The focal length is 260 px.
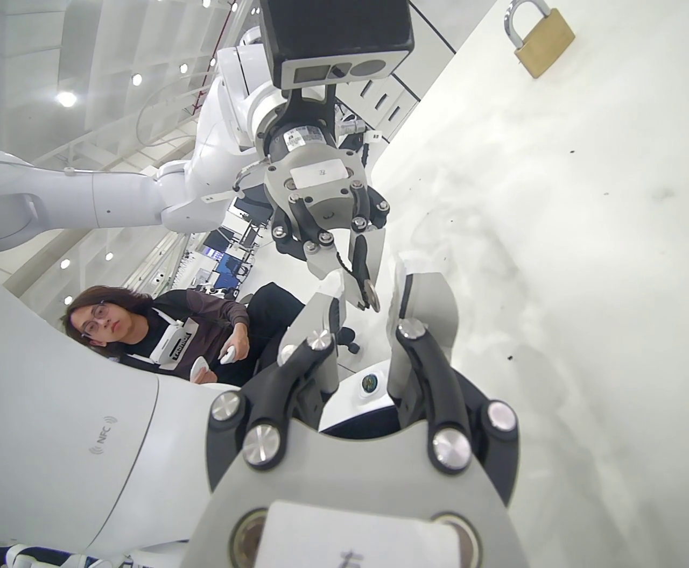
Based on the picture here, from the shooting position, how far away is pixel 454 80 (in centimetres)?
36.8

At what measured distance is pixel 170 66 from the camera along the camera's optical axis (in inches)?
167.14

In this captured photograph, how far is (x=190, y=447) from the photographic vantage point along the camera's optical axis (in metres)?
0.299

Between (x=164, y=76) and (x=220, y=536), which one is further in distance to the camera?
(x=164, y=76)

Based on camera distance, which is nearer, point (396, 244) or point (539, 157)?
point (539, 157)

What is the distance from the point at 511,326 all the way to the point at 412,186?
235 millimetres

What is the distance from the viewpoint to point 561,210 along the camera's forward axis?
157 mm

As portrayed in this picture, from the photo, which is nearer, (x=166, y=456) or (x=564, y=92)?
(x=564, y=92)

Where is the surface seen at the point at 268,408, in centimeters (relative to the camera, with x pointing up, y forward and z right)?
(-3.5, 6.3, -2.0)

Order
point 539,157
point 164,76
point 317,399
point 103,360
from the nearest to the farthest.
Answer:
1. point 317,399
2. point 539,157
3. point 103,360
4. point 164,76

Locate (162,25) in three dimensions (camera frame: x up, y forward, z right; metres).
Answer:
(3.719, 3.538, -2.886)

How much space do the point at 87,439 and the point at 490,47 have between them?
65.6cm

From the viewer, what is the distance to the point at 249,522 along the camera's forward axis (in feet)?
0.156

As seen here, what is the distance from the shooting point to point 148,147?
190.73 inches

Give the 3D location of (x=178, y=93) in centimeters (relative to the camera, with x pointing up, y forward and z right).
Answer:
(347.4, 480.4, -339.9)

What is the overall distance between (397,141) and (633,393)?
458mm

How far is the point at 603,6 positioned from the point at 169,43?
237.20 inches

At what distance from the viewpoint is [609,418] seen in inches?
3.96

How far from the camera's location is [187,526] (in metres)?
0.261

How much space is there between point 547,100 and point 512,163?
59mm

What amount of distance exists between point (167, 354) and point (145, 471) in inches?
39.68

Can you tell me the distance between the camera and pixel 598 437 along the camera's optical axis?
10.1 centimetres

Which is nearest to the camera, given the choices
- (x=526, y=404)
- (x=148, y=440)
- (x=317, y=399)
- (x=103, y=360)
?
(x=317, y=399)
